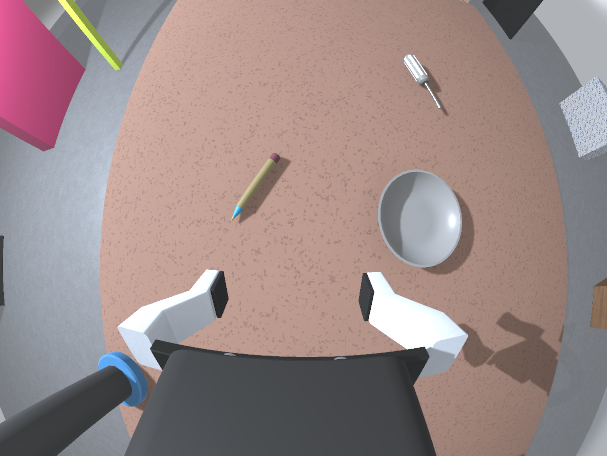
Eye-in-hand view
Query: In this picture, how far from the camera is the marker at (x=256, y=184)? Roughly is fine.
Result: approximately 28 cm
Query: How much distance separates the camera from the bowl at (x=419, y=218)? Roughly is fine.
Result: approximately 29 cm
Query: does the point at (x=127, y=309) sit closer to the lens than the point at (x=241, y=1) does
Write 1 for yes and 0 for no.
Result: 1
